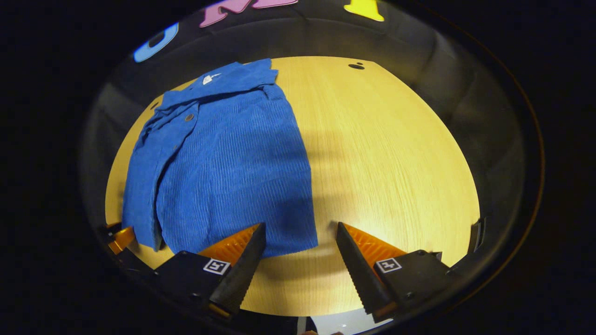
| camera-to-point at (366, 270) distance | 6.5 cm |
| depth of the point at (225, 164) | 17.8 cm |
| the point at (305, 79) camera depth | 30.3 cm |
